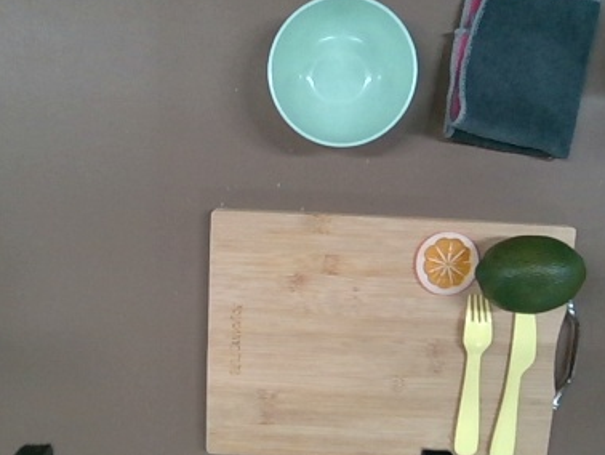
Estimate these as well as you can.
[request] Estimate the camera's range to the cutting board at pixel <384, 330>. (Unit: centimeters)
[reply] 57.4 centimeters
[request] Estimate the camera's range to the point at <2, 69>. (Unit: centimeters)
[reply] 55.2 centimeters
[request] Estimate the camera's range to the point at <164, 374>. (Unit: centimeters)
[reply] 59.5 centimeters
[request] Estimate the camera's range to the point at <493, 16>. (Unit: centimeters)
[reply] 53.0 centimeters
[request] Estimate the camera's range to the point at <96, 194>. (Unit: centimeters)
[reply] 56.9 centimeters
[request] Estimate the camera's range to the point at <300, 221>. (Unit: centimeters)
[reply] 55.9 centimeters
